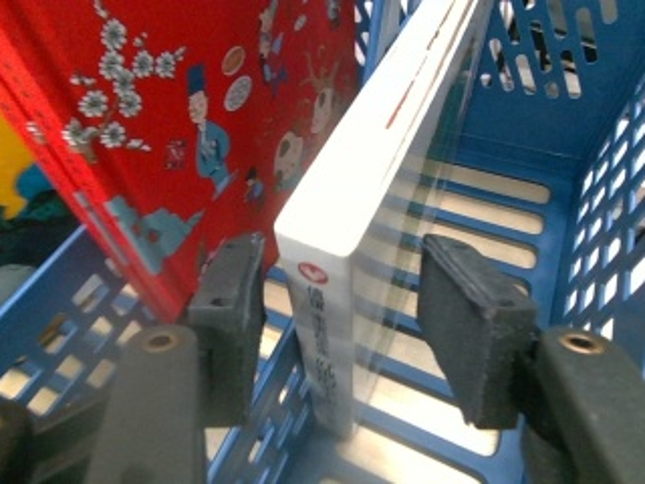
| farther object (the point at x=218, y=230 | the point at x=192, y=79) | point at x=218, y=230 |
| camera-to-point at x=11, y=35 distance (inches) | 3.4 |
| Distance (the red book at pixel x=180, y=122, the point at x=192, y=79) (inches) | 0.5 |
| additional distance the point at x=3, y=289 beyond the red book at pixel x=180, y=122 (inches) | 2.0 |
